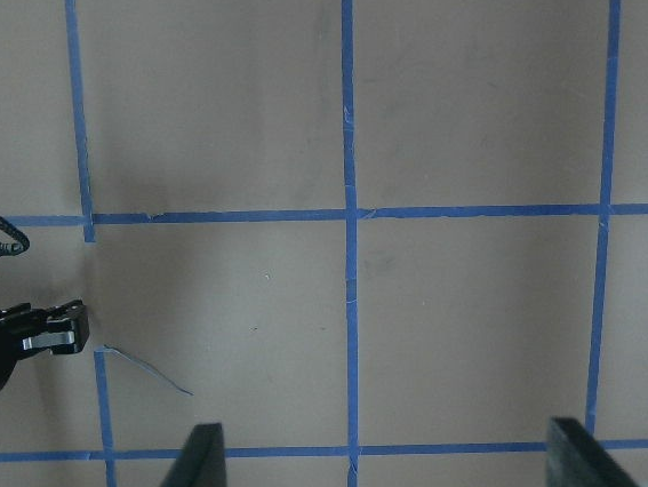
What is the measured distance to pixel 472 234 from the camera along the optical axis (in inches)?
19.59

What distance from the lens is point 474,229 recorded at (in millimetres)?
496

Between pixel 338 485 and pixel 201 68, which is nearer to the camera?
pixel 201 68

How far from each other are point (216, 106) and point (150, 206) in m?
0.111

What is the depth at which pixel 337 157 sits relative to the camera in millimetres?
489

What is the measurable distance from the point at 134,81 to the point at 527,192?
1.223ft

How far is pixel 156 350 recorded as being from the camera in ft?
1.720

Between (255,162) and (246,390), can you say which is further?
(246,390)

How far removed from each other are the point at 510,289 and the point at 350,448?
0.738ft

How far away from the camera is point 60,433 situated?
1.776 feet

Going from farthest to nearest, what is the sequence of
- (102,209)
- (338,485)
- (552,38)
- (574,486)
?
(338,485), (102,209), (552,38), (574,486)

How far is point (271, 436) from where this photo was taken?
21.12 inches

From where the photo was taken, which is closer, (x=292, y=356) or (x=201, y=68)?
(x=201, y=68)

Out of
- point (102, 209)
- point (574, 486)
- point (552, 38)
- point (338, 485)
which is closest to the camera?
point (574, 486)

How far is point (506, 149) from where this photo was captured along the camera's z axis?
0.483 meters

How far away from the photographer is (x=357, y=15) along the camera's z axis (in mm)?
467

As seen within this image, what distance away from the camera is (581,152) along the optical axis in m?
0.482

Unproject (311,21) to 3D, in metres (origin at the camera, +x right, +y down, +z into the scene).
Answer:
(-0.011, -0.196, 0.469)

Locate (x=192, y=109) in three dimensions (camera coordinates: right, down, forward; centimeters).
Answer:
(-11.9, -12.2, 48.5)

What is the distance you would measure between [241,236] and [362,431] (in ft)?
0.754

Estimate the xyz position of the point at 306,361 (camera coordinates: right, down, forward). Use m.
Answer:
(-0.017, 0.116, 0.523)

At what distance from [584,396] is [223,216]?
15.60 inches
